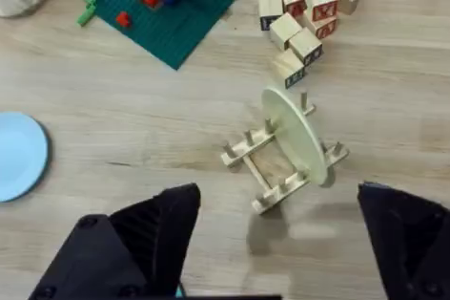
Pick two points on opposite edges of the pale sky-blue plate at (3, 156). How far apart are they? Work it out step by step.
Real size ≈ 11.5 cm
Edge pixels: (9, 112), (9, 201)
Apparent size = 201 − 112 = 89 px
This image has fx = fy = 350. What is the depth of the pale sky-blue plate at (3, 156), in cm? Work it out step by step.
Depth = focal length × real size / apparent size = 350 × 11.5 / 89 = 45.2 cm
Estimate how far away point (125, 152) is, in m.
0.43
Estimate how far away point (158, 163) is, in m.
0.43
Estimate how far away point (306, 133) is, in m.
0.31
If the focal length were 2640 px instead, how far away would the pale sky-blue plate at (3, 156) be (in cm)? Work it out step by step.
Depth = focal length × real size / apparent size = 2640 × 11.5 / 89 = 341.1 cm
